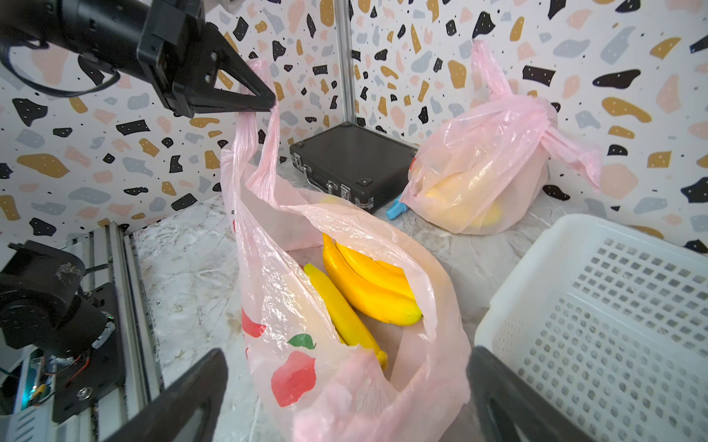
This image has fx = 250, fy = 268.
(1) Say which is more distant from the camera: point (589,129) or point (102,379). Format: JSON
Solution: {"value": "point (589,129)"}
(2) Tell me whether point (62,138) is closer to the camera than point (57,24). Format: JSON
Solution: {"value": false}
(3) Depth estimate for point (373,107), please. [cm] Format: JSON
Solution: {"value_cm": 79.8}
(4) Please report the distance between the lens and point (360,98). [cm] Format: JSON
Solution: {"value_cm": 82.8}
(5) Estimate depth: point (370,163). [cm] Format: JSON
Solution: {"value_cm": 54.6}
